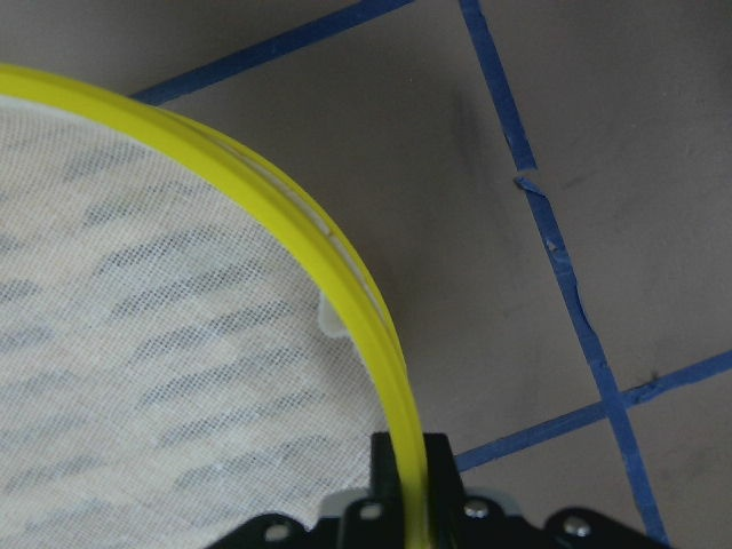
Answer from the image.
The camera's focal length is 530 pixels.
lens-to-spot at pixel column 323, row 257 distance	11.6 cm
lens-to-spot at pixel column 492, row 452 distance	28.9 cm
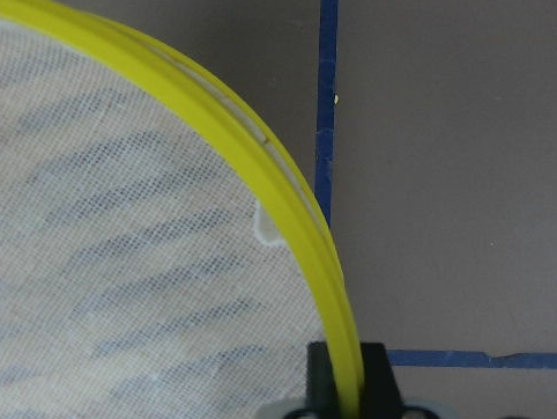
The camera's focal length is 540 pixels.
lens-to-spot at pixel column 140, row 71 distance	11.3 cm
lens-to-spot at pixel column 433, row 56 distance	30.5 cm
